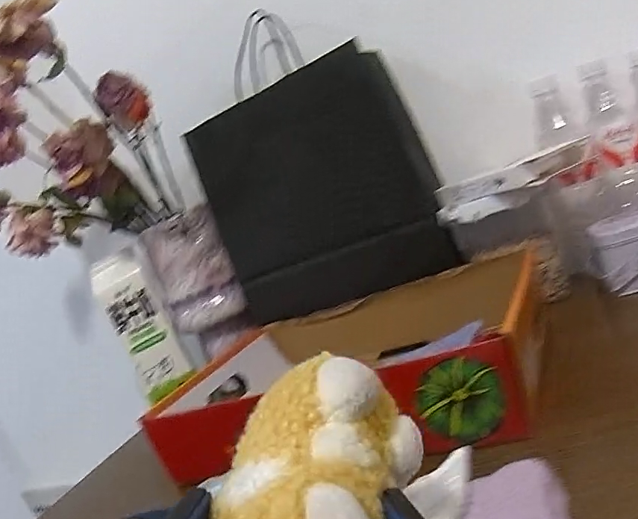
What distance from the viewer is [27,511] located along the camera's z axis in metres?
1.217

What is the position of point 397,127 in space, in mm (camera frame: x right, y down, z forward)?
(78, -134, 544)

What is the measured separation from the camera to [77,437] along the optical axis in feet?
3.435

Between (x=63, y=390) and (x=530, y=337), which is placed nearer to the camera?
(x=530, y=337)

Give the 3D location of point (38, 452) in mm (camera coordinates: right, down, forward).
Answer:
(-660, 429, 1122)

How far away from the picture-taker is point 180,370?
70.0 centimetres

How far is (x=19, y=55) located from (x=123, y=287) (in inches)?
12.81

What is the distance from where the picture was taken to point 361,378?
143mm

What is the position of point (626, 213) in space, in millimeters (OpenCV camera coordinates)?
(325, -63, 527)

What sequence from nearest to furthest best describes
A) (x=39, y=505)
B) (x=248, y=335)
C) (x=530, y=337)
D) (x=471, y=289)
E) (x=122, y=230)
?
(x=530, y=337) < (x=471, y=289) < (x=248, y=335) < (x=122, y=230) < (x=39, y=505)

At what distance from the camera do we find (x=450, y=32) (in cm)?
61.3

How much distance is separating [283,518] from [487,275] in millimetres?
456

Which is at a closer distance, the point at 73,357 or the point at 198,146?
the point at 198,146

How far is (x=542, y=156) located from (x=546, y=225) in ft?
0.278

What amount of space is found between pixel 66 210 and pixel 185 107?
22.1cm

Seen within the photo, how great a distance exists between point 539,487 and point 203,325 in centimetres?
53.9

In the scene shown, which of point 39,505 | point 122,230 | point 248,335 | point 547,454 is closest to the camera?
point 547,454

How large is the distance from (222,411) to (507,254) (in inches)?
11.88

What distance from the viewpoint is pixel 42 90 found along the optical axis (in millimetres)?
843

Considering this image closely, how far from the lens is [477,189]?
54.1 centimetres

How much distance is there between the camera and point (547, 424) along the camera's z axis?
1.057 feet

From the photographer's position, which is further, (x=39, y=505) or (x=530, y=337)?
(x=39, y=505)

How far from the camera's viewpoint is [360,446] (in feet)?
0.412
